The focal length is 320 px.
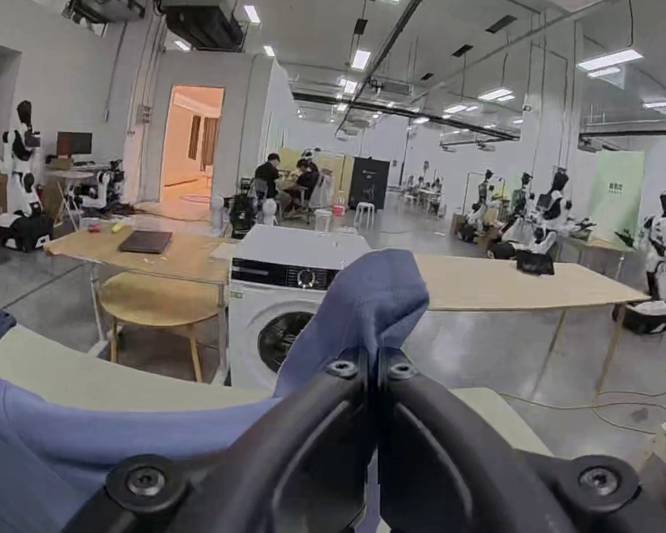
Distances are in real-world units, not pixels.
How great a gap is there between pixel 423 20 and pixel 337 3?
7.137 feet

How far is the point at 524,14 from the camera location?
14.555 ft

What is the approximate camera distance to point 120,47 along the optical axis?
160.99 inches

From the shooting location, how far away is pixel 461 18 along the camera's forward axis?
17.948ft

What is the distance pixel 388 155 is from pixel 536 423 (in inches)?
277.13

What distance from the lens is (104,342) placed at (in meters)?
1.594

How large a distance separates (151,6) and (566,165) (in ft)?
28.067

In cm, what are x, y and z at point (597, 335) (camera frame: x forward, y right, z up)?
(242.2, 253.5, -80.4)

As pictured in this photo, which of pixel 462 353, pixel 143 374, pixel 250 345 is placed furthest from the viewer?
pixel 462 353

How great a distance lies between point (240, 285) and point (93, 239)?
908mm

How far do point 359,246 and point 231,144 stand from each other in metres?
4.978

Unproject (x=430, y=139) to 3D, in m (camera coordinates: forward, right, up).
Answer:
(7.170, 2.374, 3.073)

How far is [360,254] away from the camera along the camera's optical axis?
55.14 inches

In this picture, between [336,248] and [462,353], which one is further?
[462,353]

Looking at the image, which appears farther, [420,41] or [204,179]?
[420,41]

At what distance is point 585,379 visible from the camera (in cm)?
180.7

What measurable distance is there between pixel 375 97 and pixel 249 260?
25.309 ft

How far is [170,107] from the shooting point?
5260 mm

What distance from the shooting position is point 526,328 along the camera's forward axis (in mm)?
2647

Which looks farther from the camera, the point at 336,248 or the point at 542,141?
the point at 542,141

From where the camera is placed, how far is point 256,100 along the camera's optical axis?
210.00 inches

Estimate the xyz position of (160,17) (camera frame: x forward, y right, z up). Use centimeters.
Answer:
(422.1, -343.8, 438.1)

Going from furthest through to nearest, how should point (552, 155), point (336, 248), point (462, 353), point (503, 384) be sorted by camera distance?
point (552, 155) > point (462, 353) > point (503, 384) > point (336, 248)
